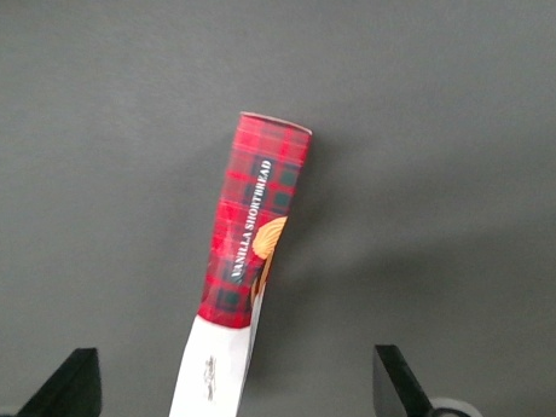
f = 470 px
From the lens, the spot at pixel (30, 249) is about 0.368 meters away.
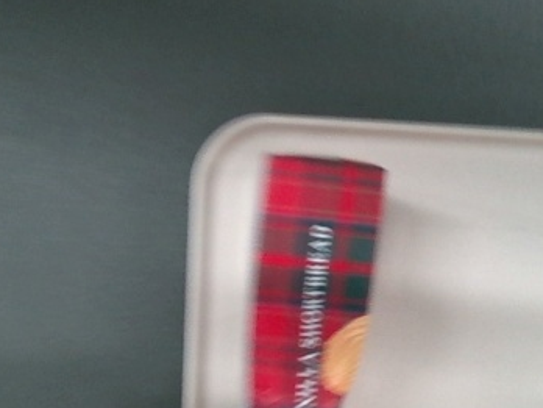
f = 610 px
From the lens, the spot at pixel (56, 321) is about 0.297 meters away.
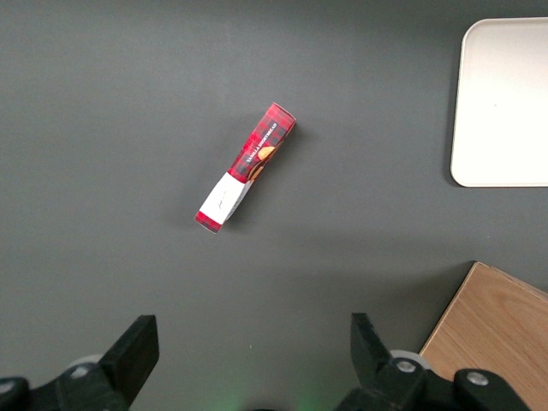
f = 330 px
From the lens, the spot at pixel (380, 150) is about 0.576 meters away.
